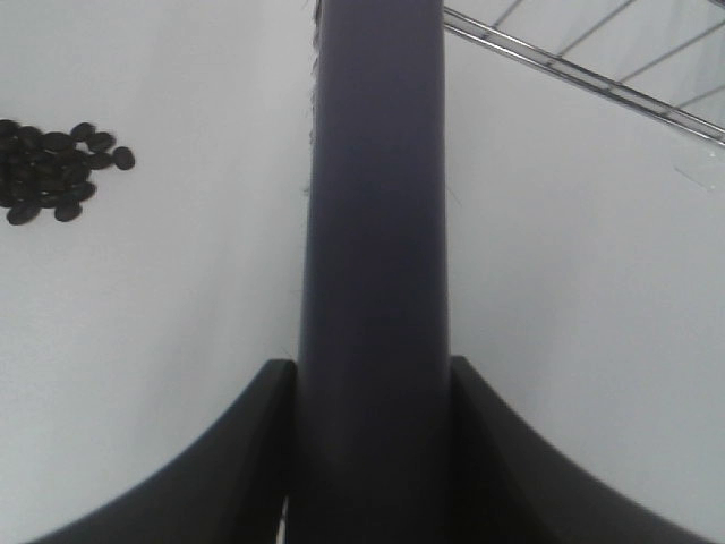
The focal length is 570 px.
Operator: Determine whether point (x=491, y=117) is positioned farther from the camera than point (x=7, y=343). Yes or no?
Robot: Yes.
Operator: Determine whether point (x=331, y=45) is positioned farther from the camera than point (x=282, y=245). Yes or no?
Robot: No.
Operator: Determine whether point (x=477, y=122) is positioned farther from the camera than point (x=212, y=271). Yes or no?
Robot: Yes.
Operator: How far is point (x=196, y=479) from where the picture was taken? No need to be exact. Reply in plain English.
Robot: Somewhere near 74 millimeters.
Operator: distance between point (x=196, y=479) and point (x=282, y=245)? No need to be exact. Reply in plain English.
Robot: They're about 174 millimeters apart.
